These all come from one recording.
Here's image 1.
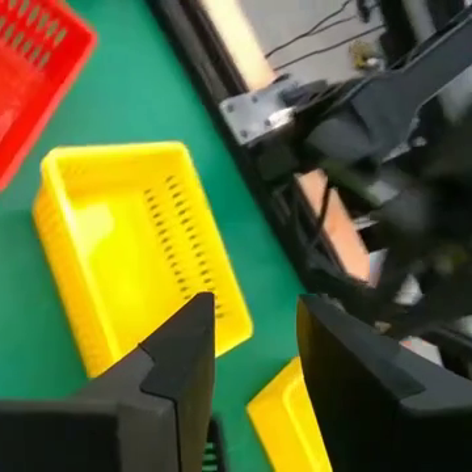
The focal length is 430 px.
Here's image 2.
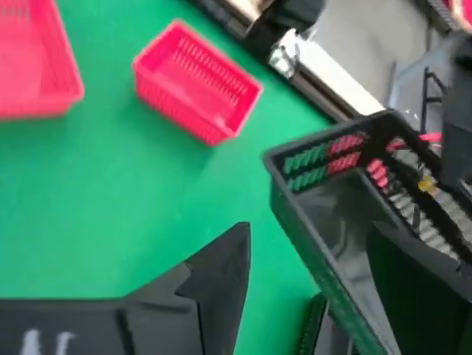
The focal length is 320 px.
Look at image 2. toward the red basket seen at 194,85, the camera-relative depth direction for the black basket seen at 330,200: farther
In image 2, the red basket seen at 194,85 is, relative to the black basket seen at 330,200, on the left.
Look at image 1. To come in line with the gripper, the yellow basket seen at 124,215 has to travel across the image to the right.
